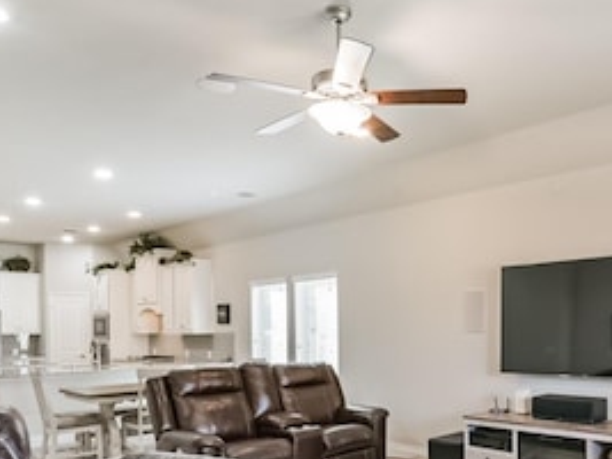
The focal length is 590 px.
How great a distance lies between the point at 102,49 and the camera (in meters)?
3.75

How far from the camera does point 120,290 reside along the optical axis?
33.6ft

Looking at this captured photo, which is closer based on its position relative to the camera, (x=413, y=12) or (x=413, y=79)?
(x=413, y=12)

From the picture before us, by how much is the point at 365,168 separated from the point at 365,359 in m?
2.08

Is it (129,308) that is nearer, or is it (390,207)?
(390,207)

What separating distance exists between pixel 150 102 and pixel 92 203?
13.0ft

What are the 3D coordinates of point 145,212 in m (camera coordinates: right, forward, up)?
(-2.00, 8.64, 0.15)

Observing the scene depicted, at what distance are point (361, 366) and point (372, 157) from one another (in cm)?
237

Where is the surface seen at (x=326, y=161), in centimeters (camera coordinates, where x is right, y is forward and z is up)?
(25, 571, 59)

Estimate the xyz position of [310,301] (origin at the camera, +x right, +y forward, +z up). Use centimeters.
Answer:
(11, 766, -95)

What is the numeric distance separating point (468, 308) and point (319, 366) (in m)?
1.57

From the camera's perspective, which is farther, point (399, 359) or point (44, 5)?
point (399, 359)

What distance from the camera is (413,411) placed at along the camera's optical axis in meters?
5.75

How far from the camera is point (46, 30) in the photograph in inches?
141

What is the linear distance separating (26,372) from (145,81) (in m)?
4.30

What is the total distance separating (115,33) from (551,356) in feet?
11.8

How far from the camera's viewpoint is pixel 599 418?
383 centimetres

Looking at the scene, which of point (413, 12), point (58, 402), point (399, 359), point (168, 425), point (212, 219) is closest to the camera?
point (413, 12)

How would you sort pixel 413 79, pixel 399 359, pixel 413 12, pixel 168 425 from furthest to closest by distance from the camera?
pixel 399 359 > pixel 168 425 > pixel 413 79 > pixel 413 12

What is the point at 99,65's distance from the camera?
3974 millimetres

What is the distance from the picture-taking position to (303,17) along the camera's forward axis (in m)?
3.15

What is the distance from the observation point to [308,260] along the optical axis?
7.45 m

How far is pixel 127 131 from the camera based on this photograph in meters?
5.22
